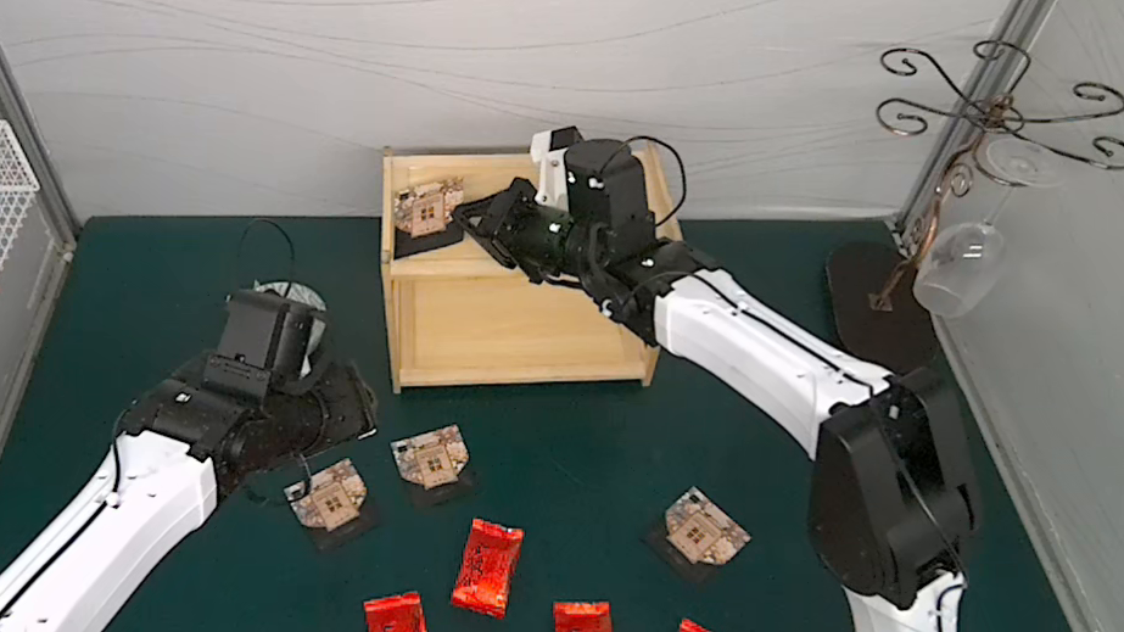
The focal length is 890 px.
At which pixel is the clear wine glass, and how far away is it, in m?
(958, 250), 0.918 m
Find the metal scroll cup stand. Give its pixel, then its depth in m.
(902, 117), 0.877 m
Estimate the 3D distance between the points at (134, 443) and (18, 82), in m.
0.722
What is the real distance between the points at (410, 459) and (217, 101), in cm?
50.4
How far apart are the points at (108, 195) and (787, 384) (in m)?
0.972
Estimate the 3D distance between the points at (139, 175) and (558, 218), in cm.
65.7
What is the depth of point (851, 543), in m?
0.558
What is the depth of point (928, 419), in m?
0.553
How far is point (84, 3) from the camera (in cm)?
100.4
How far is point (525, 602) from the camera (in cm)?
89.0
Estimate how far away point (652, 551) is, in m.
0.935
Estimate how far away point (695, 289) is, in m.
0.677
